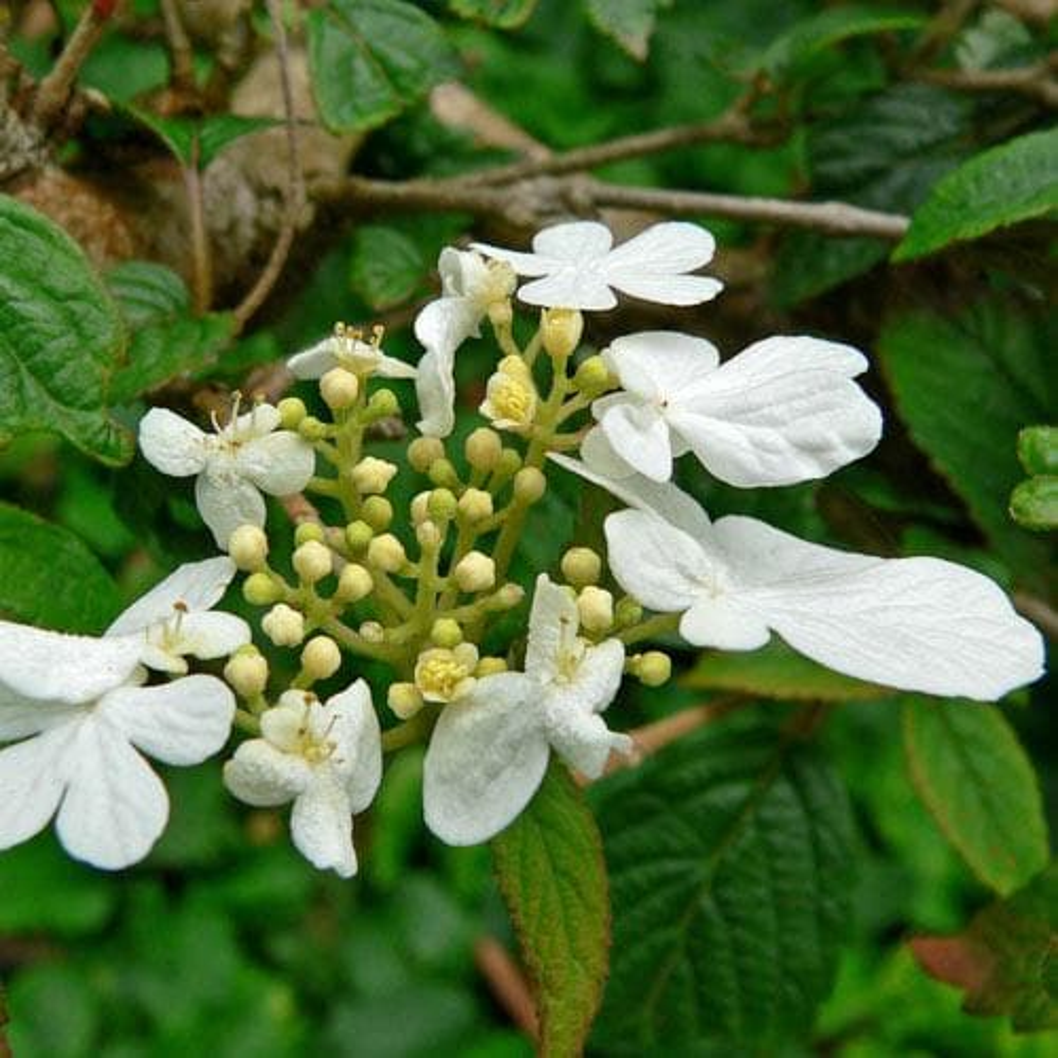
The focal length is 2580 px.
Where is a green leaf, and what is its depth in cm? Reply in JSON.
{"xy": [724, 889], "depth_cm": 30.3}
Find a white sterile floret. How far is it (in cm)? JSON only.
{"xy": [824, 602], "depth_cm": 22.2}
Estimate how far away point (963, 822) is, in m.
0.287
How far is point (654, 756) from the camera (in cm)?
30.9
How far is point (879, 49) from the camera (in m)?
0.330
